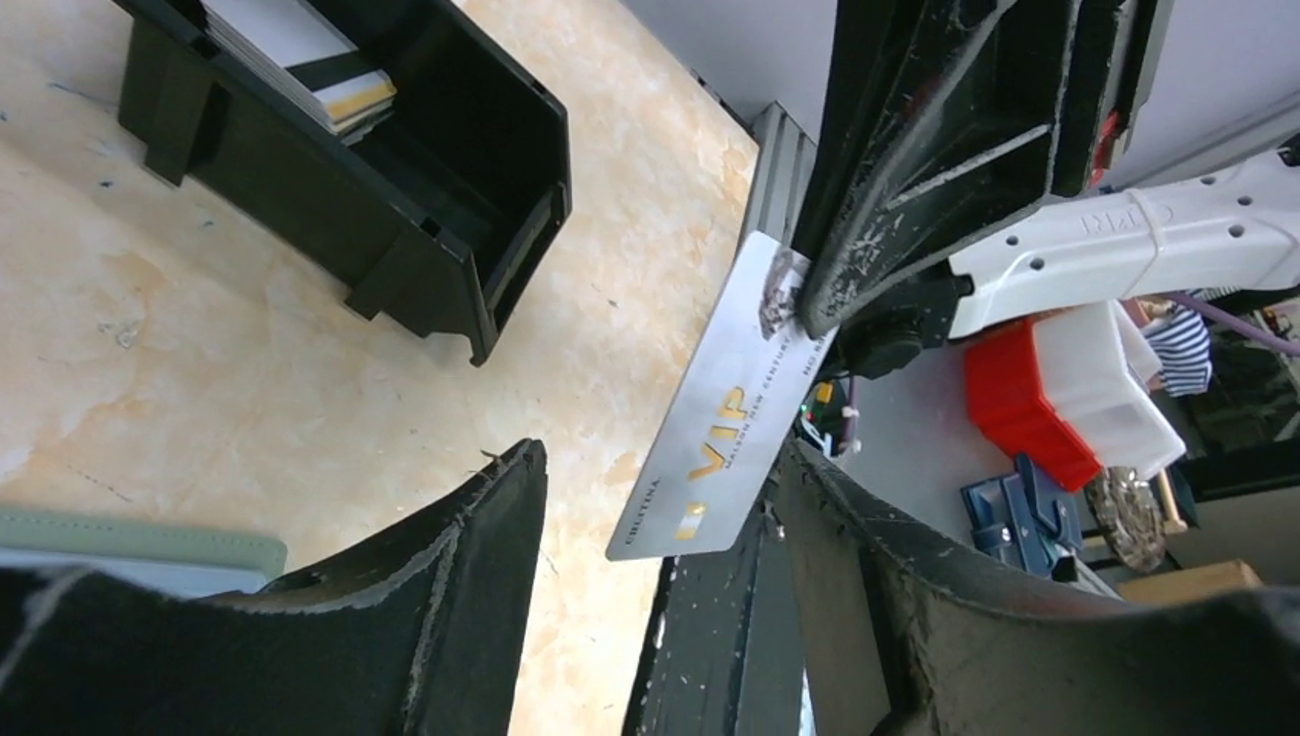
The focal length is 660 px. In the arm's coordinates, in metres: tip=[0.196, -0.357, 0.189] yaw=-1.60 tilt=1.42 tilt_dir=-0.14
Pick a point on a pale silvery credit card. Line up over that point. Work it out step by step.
Pale silvery credit card: pixel (756, 361)
Where the gripper would land: (650, 459)
Gap right in the picture ≈ 0.019 m
Gap up in the picture ≈ 0.026 m
Picture right, in the arm's axes = (cos(yaw), sin(yaw)) = (cos(-1.60), sin(-1.60)) = (-0.029, -1.000)
Picture up, in the arm's axes = (-sin(yaw), cos(yaw)) = (1.000, -0.029)
Move = gap right × picture right + gap up × picture up = 0.019 × (-0.029, -1.000) + 0.026 × (1.000, -0.029) = (0.025, -0.020) m
Goal = tip + move = (0.196, -0.357) + (0.025, -0.020) = (0.221, -0.377) m
Distance to move = √(0.025² + (-0.020)²) = 0.032 m
Lined up before moving (within 0.02 m)? 0.032 ≥ 0.02, so no
